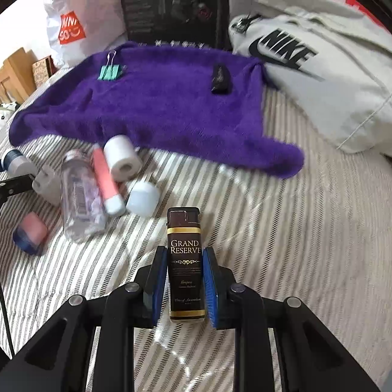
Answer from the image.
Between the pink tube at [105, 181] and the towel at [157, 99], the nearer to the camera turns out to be the pink tube.
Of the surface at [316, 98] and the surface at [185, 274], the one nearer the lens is the surface at [185, 274].
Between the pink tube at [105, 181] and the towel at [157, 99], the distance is 0.133 meters.
